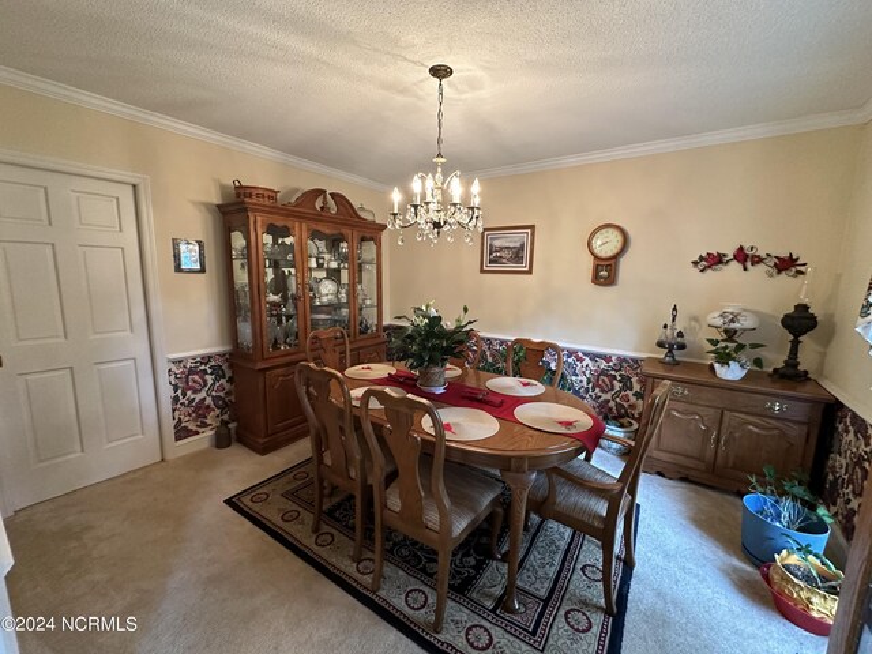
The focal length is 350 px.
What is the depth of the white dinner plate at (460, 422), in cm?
166.5
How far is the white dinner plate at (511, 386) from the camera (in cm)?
221.9
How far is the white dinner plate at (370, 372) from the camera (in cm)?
244.8
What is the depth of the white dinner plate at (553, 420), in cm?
175.9
